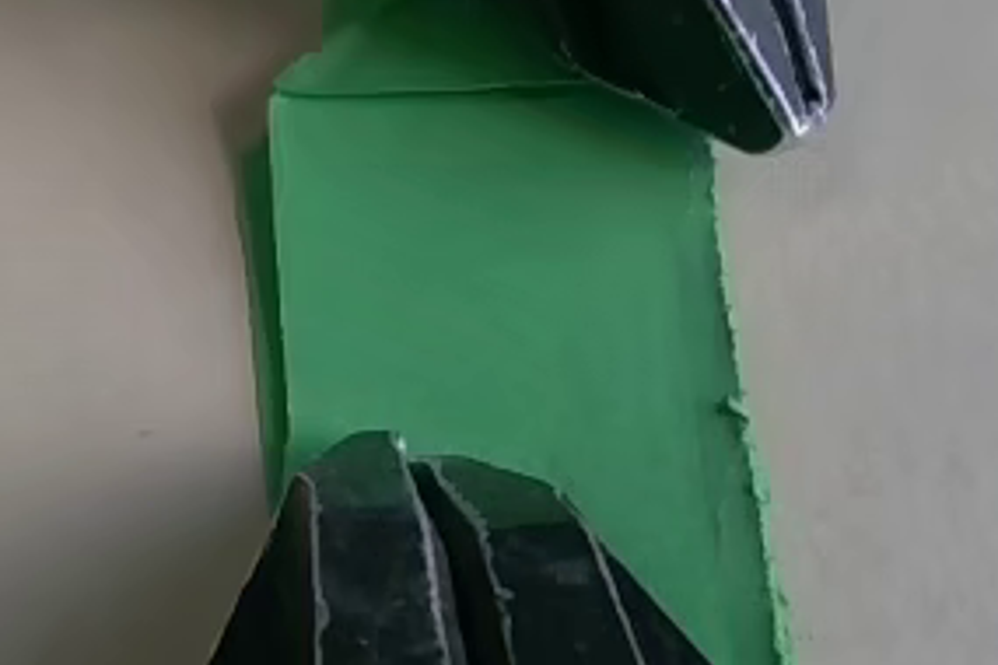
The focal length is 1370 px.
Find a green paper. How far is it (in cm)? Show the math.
Position in the image: (488, 278)
Edges: (263, 391), (725, 311)
Size in the image = sqrt((725 - 263)**2 + (391 - 311)**2) = 469 px
True size ~ 3.8 cm
Depth = focal length * true size / size in the image = 1370 * 3.8 / 469 = 11.1 cm
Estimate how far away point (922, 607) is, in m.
0.100
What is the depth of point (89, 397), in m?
0.109
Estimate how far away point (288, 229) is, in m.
0.116
